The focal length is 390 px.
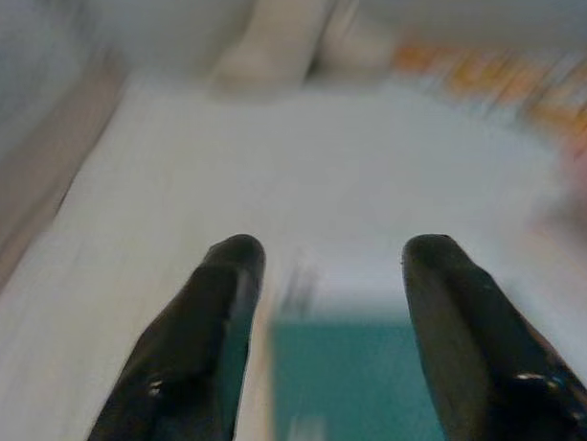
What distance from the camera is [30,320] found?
35.4 cm

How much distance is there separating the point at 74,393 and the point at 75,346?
47 millimetres

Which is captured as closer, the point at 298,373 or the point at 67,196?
the point at 298,373

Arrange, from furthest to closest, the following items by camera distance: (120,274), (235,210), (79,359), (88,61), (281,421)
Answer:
(88,61), (235,210), (120,274), (79,359), (281,421)

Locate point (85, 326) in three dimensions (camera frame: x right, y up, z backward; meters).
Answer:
(-0.180, -0.092, -0.343)

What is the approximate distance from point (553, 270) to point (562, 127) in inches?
17.53

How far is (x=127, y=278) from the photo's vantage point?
15.44 inches

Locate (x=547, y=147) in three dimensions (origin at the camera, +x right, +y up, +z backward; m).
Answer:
(0.411, 0.119, -0.621)

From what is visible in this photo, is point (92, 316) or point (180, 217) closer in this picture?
point (92, 316)

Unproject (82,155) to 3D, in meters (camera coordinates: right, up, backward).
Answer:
(-0.364, 0.112, -0.679)

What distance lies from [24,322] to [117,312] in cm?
8.2

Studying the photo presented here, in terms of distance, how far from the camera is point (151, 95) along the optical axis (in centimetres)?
95.4

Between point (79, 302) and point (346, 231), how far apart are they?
10.85 inches

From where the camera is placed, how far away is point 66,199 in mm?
543

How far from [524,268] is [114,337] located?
0.38 metres

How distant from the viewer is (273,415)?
255 millimetres

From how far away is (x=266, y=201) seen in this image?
50.6cm

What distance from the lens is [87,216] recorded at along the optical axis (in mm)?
501

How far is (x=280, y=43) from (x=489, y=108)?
20.16 inches

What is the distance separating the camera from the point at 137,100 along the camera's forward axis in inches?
36.61

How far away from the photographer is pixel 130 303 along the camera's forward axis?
0.36m

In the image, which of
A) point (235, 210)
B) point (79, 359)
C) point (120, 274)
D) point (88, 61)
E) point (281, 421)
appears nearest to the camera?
point (281, 421)

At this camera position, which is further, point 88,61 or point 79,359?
point 88,61
